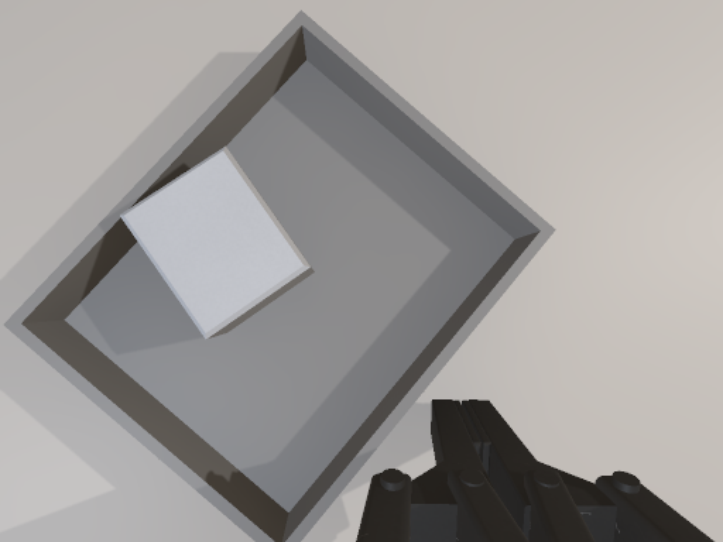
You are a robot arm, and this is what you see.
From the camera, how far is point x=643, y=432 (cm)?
Around 12.9 centimeters.
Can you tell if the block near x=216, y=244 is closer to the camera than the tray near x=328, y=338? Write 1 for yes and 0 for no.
1
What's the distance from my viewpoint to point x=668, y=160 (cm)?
Around 13.6 centimeters.
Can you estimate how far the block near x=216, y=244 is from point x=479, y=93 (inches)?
Around 3.7 inches.
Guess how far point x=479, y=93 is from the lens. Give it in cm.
Around 13.3 centimeters.
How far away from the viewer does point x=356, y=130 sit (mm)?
Around 127 millimeters.
